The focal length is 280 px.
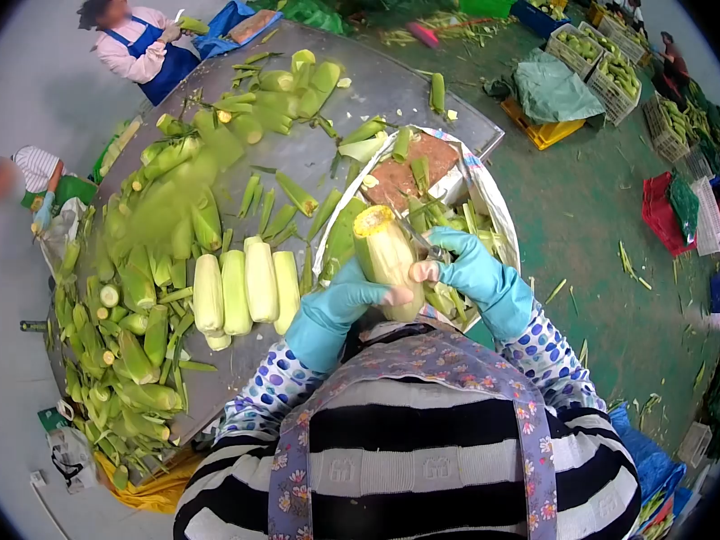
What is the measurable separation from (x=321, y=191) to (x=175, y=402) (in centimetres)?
77.6

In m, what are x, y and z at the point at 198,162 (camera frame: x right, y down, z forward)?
(-0.491, -0.329, 0.695)

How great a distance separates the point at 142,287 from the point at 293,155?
57.2 cm

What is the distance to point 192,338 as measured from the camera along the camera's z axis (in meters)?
0.686

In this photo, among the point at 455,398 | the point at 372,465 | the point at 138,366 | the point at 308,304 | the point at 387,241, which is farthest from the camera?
the point at 138,366

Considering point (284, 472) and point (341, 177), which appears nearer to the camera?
point (284, 472)

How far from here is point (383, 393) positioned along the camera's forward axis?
0.655 feet

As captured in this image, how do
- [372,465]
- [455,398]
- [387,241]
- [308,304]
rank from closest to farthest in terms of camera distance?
[372,465] < [455,398] < [387,241] < [308,304]

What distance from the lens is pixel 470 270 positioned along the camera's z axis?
1.067ft

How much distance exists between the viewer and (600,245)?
1409 millimetres

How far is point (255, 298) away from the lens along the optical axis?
53.1cm

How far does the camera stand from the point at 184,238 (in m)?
0.672

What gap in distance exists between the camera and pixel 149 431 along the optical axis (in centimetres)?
61.1

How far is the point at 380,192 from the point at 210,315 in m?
0.443

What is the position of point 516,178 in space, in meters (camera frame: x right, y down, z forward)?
(1.022, -0.587, 1.519)

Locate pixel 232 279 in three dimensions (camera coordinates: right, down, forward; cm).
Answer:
(-27.2, 2.1, 55.0)

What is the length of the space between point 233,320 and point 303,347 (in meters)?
0.257

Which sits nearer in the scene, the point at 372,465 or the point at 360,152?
the point at 372,465

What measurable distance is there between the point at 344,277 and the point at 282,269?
268mm

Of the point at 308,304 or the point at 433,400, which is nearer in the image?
the point at 433,400

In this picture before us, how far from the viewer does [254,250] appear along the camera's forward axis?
1.815ft

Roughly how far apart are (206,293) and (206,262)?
0.084m

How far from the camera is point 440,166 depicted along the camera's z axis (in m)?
0.587
